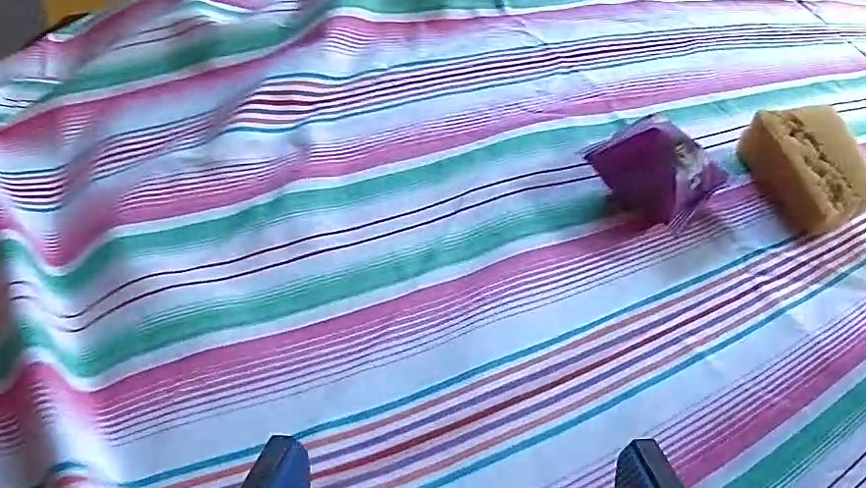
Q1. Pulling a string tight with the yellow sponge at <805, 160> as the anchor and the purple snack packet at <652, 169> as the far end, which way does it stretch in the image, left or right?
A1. left

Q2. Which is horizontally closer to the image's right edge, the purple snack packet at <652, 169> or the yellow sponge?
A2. the yellow sponge

